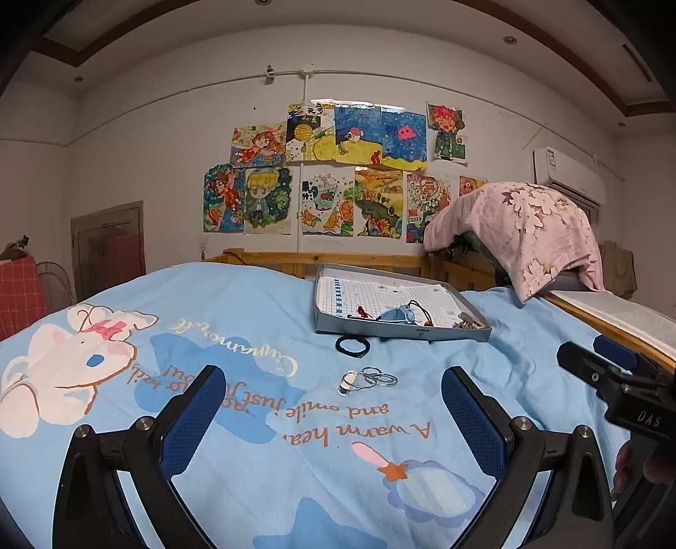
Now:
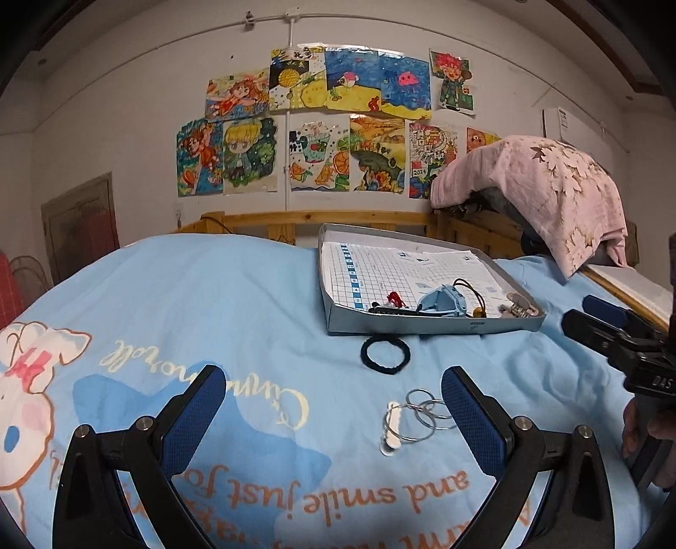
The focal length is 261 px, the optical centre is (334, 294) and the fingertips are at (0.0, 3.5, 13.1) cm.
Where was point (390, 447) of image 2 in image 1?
[344, 389]
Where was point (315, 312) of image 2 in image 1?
[309, 319]
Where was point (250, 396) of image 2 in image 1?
[263, 355]
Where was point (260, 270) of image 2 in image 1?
[275, 291]
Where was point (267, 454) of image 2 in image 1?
[269, 382]
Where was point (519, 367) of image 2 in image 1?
[453, 361]
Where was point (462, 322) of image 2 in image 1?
[410, 329]
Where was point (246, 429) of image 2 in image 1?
[258, 370]
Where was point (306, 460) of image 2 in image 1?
[292, 392]
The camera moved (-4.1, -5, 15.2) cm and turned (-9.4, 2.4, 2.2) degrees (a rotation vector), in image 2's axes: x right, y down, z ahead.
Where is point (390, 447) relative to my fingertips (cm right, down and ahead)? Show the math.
In image 1: (344, 389)
Lens distortion: too large to triangulate
Depth ≈ 17.1 cm
Right of the camera ≈ 4.3 cm
Down from the camera ≈ 11.7 cm
From the fingertips = (right, down, depth) - fingertips = (4.3, 11.7, 17.1) - (0.0, 3.5, 13.1) = (4.3, 8.2, 4.0) cm
Between the fingers? no
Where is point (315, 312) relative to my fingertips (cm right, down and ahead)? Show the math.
In image 1: (309, 319)
Lens distortion: small
Without the rotation = (309, 319) rotated by (9.4, -2.4, -2.2) degrees = (298, 277)
Parallax in y = 277 - 312 = -35 px
Pixels from centre = 277 - 294 = -17 px
Depth = (focal length * move down - pixels from centre * move ahead) / parallax = (261 * (-5) - (-17) * 15.2) / (-35) = (-1305 - (-258.4)) / (-35) = -1046.6 / (-35) = 29.9 cm
Right of the camera = (x - centre x) * depth / focal length = (315 - 334) * 29.9 / 261 = -2.2 cm
Down from the camera = (y - centre y) * depth / focal length = (312 - 294) * 29.9 / 261 = 2.1 cm
From the fingertips = (right, down, depth) - fingertips = (-2.2, 2.1, 29.9) - (0.0, 3.5, 13.1) = (-2.2, -1.4, 16.8) cm
Between the fingers? no
